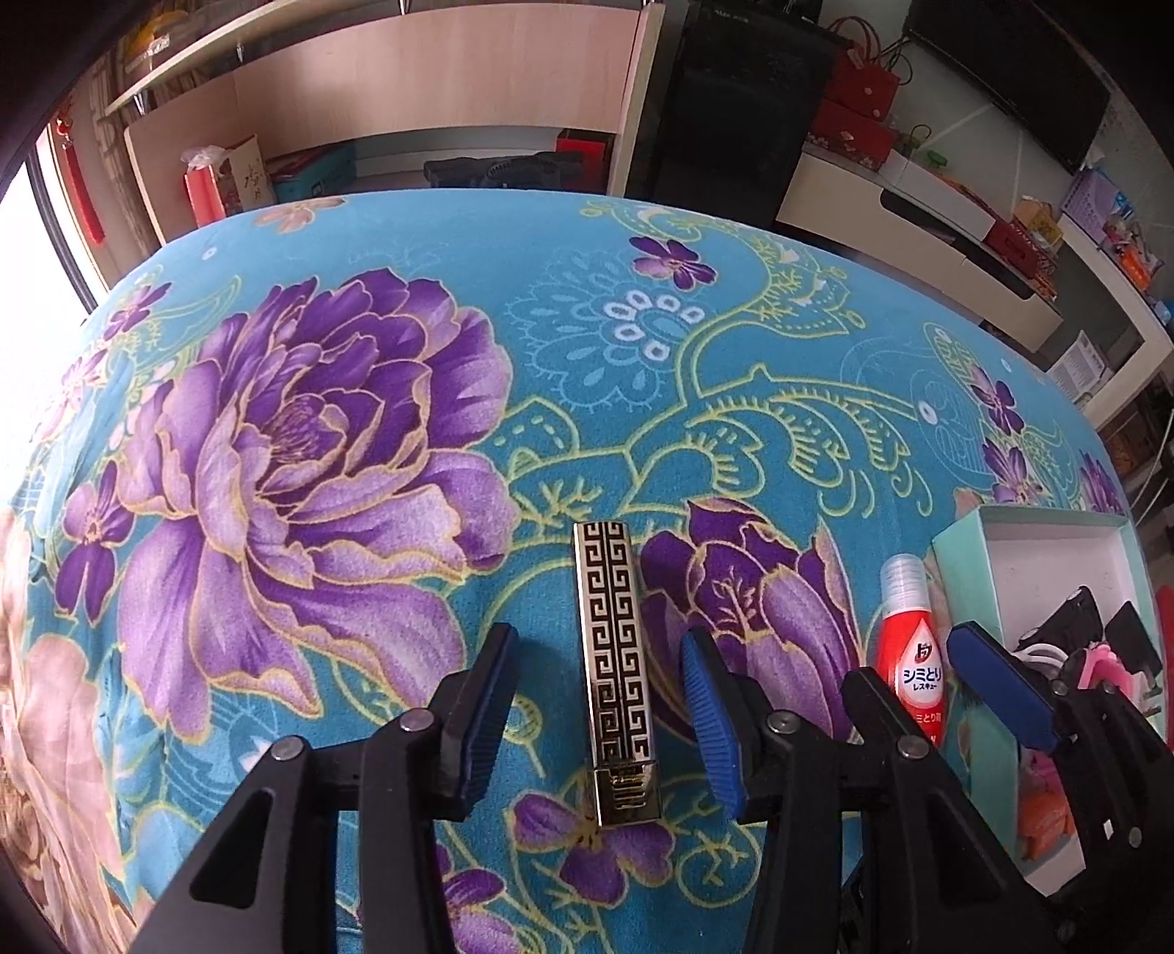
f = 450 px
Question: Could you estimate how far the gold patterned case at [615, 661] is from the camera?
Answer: Estimated at 10.6 centimeters.

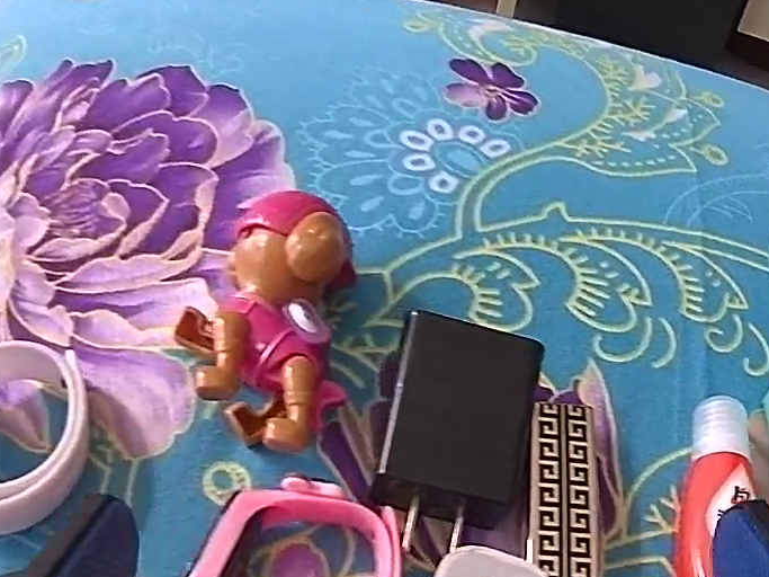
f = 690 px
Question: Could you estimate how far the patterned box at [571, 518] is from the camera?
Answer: Estimated at 18.0 centimeters.

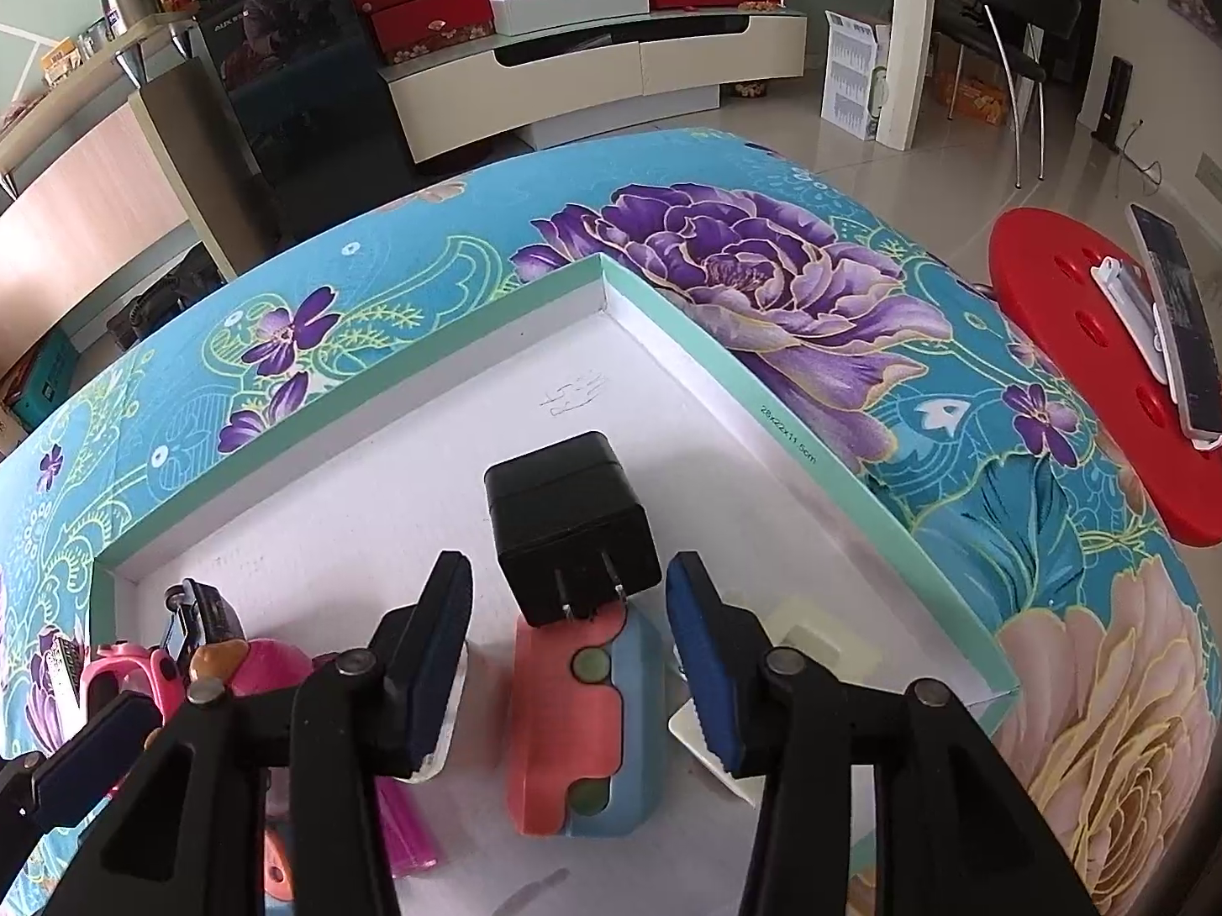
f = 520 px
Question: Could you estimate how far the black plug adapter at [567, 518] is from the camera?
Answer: Estimated at 11.9 centimeters.

